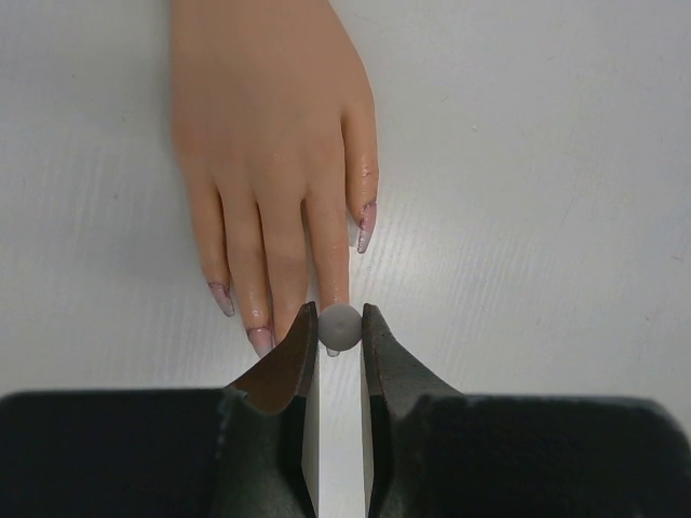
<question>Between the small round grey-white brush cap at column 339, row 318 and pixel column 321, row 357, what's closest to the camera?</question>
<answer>the small round grey-white brush cap at column 339, row 318</answer>
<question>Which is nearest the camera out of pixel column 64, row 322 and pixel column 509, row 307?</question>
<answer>pixel column 64, row 322</answer>
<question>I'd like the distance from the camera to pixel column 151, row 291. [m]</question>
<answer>0.193m</answer>
